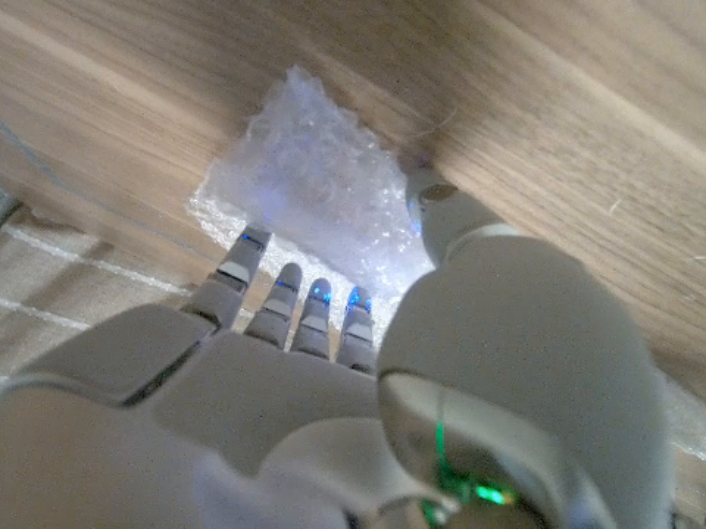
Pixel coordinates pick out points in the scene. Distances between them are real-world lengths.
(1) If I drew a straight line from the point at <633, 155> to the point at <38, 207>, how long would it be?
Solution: 81 cm
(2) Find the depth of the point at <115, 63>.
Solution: 17 cm
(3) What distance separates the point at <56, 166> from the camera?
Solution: 34 cm
